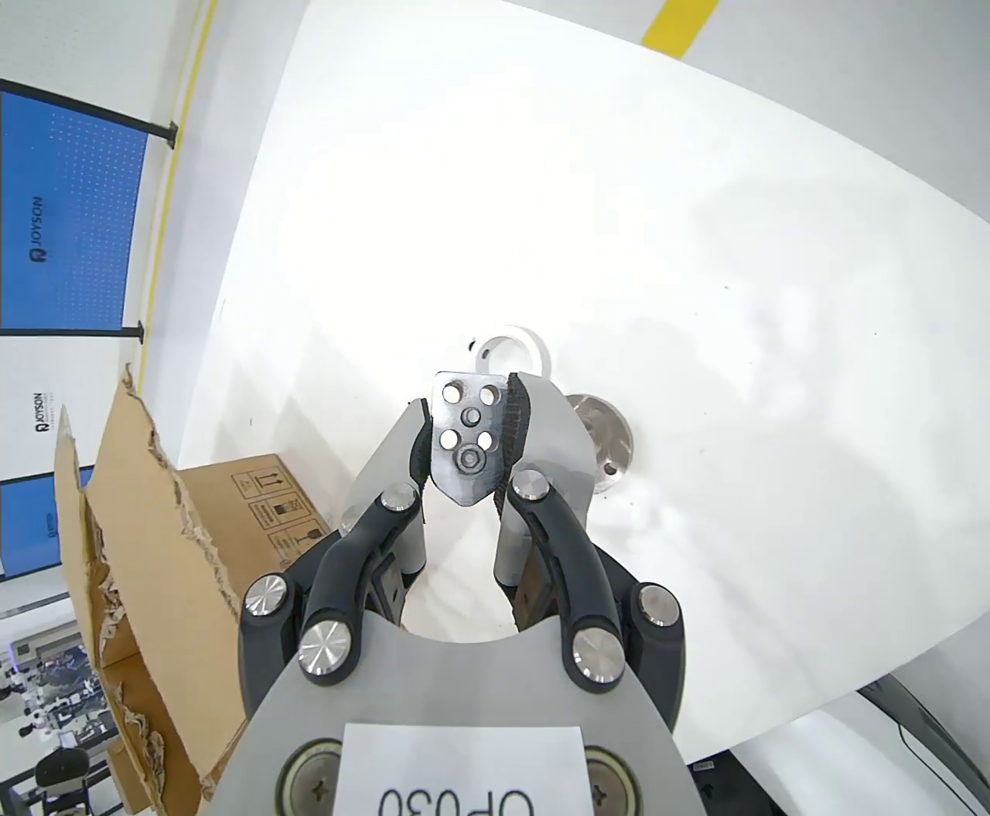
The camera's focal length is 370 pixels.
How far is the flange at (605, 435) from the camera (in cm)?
20.2
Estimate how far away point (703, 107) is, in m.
0.161
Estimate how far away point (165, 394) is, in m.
2.454
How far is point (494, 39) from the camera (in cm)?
21.8
